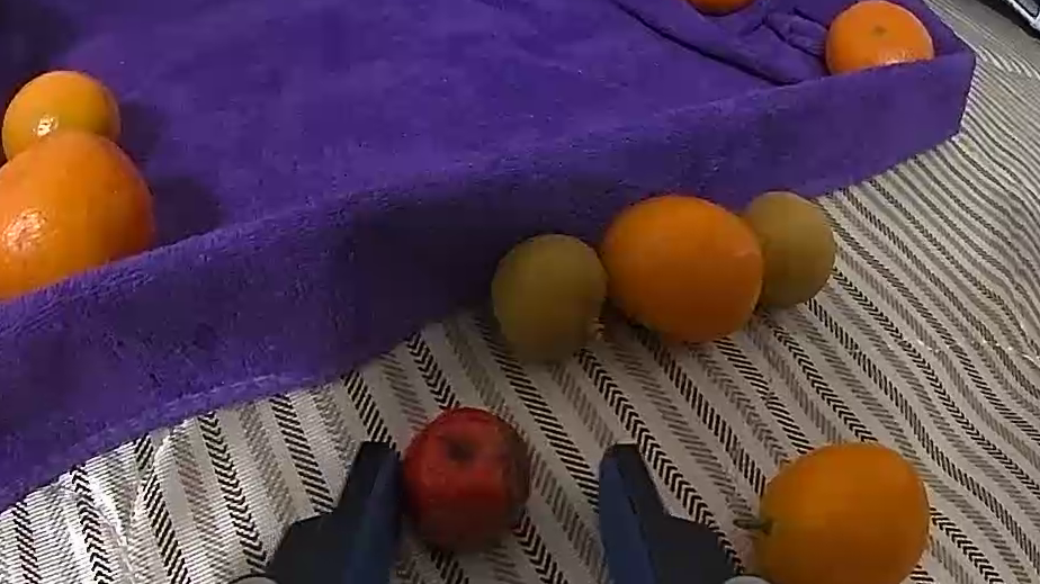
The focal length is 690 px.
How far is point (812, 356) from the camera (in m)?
0.155
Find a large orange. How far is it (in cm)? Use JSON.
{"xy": [843, 519], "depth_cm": 10.1}
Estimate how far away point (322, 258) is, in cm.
12.3
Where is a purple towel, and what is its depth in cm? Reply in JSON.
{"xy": [374, 72], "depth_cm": 20.3}
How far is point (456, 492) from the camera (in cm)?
11.1
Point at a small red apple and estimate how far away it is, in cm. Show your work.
Position in the image: (467, 458)
Opposite edges: (404, 479), (529, 479)
Size in the image = 529 - 404 = 125 px
Actual size ≈ 2.1 cm
Distance = focal length * actual size / size in the image = 690 * 2.1 / 125 = 11.6 cm
